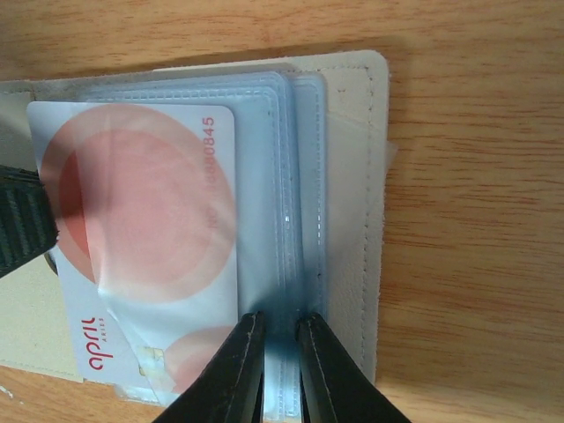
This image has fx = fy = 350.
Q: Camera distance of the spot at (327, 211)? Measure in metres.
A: 0.085 metres
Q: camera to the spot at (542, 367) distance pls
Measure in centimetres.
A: 8.4 centimetres
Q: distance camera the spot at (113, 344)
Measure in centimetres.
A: 10.5 centimetres
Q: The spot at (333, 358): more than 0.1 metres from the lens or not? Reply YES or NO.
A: NO
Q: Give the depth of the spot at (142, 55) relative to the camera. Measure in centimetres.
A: 9.4 centimetres
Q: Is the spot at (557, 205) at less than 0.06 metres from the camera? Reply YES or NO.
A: NO
